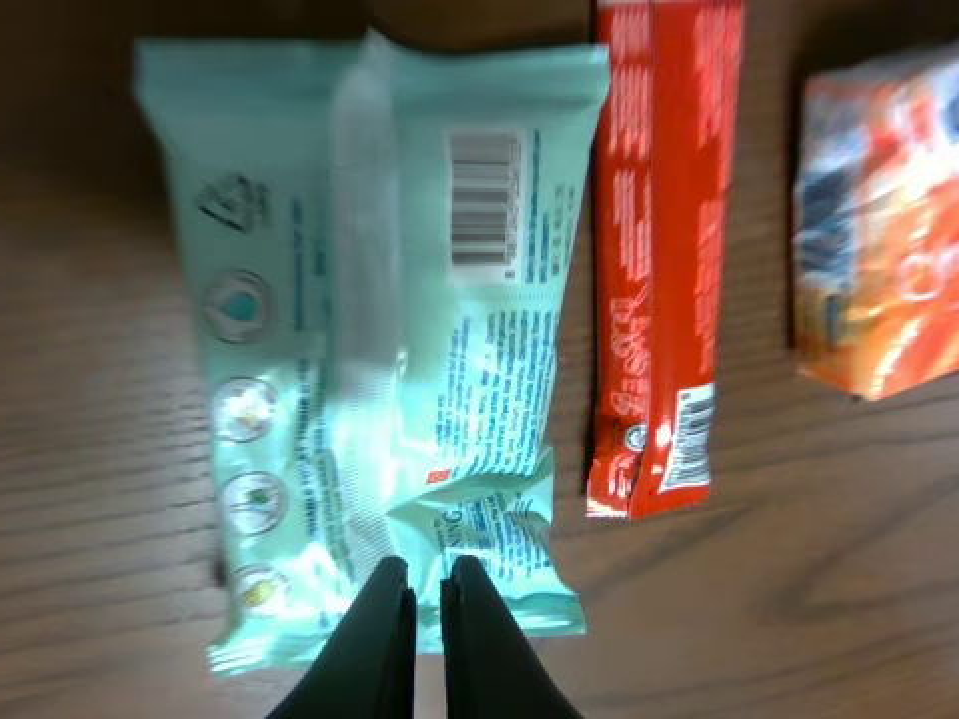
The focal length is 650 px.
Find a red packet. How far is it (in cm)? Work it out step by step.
Pixel: (668, 126)
Endpoints: (598, 257), (719, 260)
Apparent size = √((719 − 598)² + (260 − 257)²) = 121 px
True size ≈ 2.7 cm
Depth = focal length × true size ÷ apparent size = 650 × 2.7 ÷ 121 = 14.5 cm
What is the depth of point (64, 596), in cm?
14.7
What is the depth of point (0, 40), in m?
0.108
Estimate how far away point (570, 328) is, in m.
0.154
